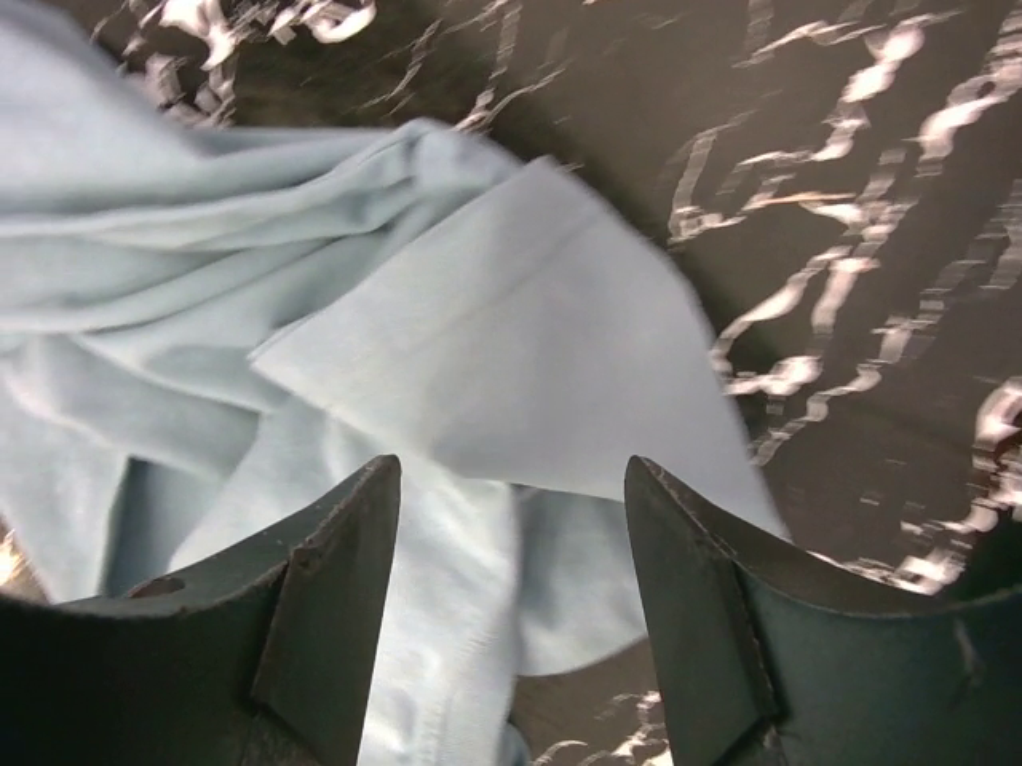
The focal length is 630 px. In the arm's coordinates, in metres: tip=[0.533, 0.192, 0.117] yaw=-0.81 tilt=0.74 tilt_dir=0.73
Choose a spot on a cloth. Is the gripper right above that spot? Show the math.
Cloth: pixel (246, 311)
Where the gripper would land: (508, 432)
Error right in the image ≈ -0.088 m
Error up in the image ≈ 0.038 m
Image right, in the arm's axes = (cos(yaw), sin(yaw)) = (cos(-0.81), sin(-0.81)) = (0.689, -0.724)
Image up, in the arm's axes = (-sin(yaw), cos(yaw)) = (0.724, 0.689)
Move = error right × image right + error up × image up = -0.088 × (0.689, -0.724) + 0.038 × (0.724, 0.689) = (-0.033, 0.090) m
Goal = tip + move = (0.533, 0.192) + (-0.033, 0.090) = (0.500, 0.282) m
Length of the move = √((-0.033)² + 0.090²) = 0.096 m
Lined up (within 0.02 m)? 0.096 ≥ 0.02, so no
